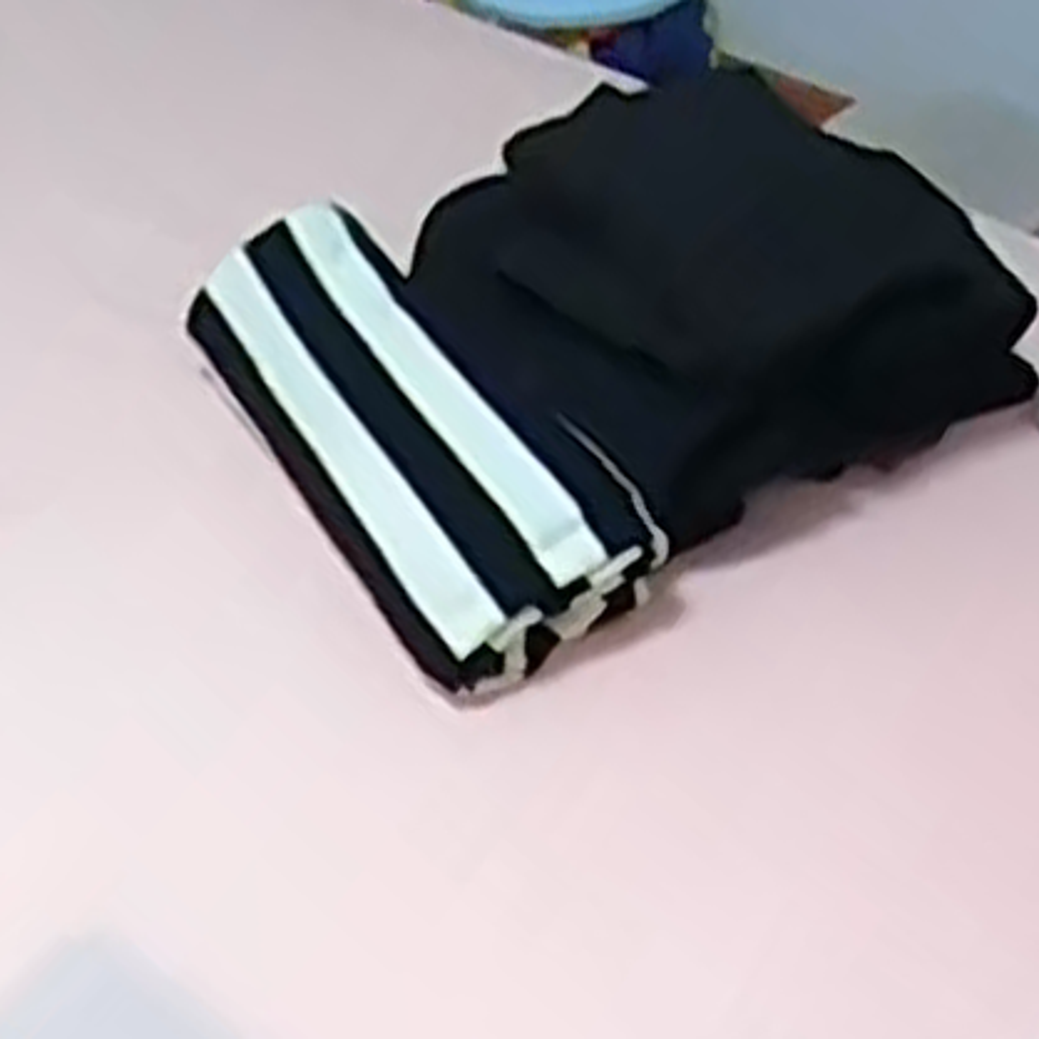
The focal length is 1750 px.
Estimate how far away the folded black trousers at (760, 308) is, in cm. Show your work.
Endpoints: (535, 124), (905, 453)
Real span ≈ 28.7 cm
Span in pixels = √((905 - 535)² + (453 - 124)²) = 495 px
Distance = focal length × real span / span in pixels = 1750 × 28.7 / 495 = 101.5 cm
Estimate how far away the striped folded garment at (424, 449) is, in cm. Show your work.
Endpoints: (276, 218), (569, 640)
Real span ≈ 28.3 cm
Span in pixels = √((569 - 276)² + (640 - 218)²) = 514 px
Distance = focal length × real span / span in pixels = 1750 × 28.3 / 514 = 96.4 cm
